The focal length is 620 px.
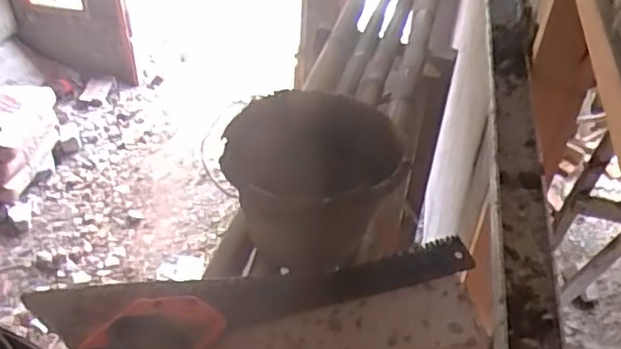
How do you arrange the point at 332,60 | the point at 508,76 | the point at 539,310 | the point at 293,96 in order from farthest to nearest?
the point at 332,60
the point at 508,76
the point at 293,96
the point at 539,310

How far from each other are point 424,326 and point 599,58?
0.888 m

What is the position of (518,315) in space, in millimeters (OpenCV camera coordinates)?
(248, 168, 738)

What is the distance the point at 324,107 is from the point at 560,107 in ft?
1.479

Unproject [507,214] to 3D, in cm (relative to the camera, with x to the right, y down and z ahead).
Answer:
(27.5, 5.6, 86.8)

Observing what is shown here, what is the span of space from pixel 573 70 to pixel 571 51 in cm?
3.6

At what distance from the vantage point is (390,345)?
815 millimetres

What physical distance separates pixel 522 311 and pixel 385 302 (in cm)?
19.1

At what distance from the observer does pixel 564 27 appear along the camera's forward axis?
1.068 m

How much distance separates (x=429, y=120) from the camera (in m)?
1.701

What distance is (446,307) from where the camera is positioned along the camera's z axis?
86.9 cm

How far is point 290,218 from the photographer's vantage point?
89.8 centimetres

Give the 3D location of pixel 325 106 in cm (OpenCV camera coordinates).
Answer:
(2.5, -11.0, 100.5)

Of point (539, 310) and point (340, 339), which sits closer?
point (539, 310)

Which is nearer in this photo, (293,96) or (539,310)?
(539,310)

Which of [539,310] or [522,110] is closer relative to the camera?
[539,310]

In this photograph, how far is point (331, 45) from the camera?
1554mm

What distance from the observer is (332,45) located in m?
1.553

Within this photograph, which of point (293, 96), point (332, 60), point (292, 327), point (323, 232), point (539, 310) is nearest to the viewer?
point (539, 310)

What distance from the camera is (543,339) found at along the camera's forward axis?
709 millimetres

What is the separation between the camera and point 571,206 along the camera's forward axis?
1.817 m

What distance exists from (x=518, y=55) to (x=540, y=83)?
71 millimetres

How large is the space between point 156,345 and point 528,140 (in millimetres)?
644
